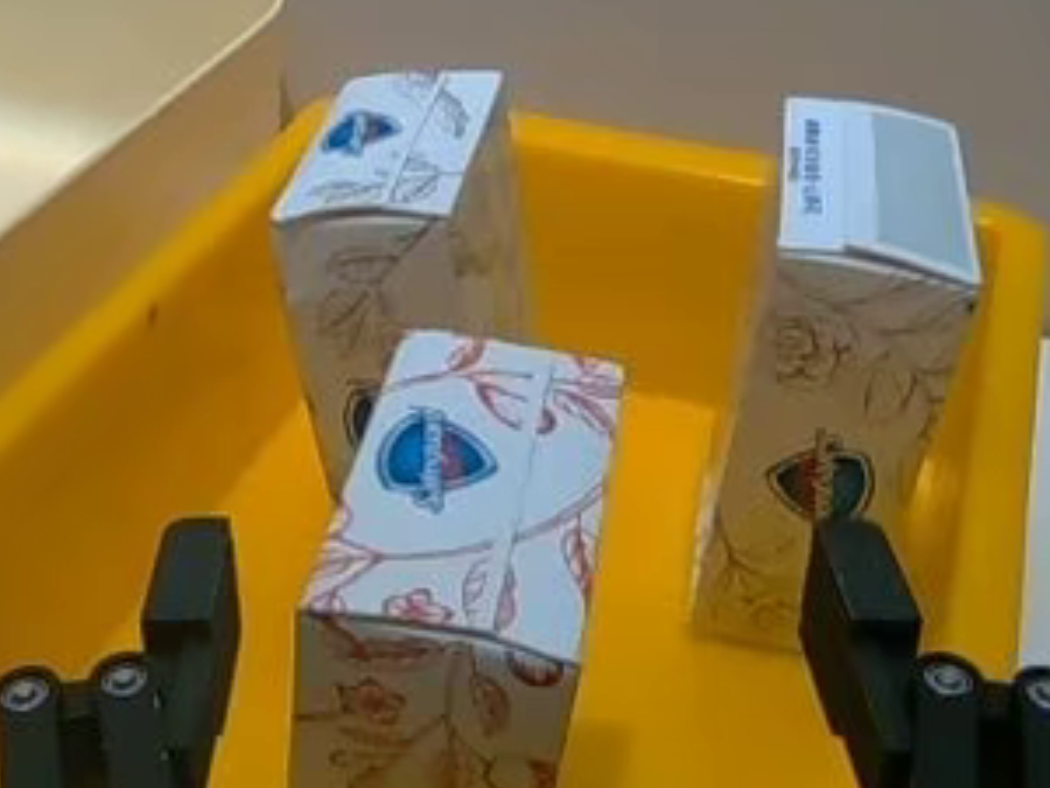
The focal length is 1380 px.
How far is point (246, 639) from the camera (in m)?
0.294
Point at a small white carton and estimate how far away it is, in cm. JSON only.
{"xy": [859, 330], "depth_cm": 23.8}
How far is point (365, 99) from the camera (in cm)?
28.1
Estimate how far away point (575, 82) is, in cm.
40.9
